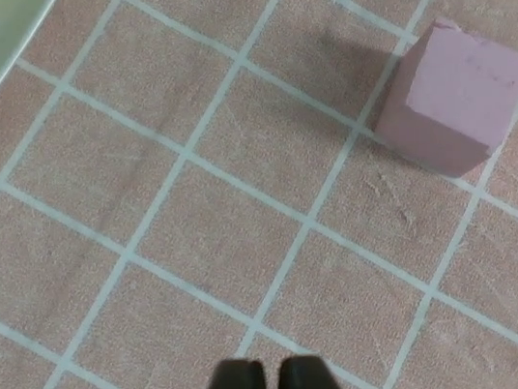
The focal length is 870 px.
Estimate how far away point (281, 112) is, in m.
0.31
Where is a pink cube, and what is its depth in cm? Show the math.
Pixel: (456, 91)
Edges: (423, 165), (480, 38)
Size in the image = sqrt((480 - 423)**2 + (165 - 38)**2) = 139 px
Real size ~ 4.7 cm
Depth = focal length * real size / size in the image = 870 * 4.7 / 139 = 29.4 cm
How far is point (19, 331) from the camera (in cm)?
28.4
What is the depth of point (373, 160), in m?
0.31
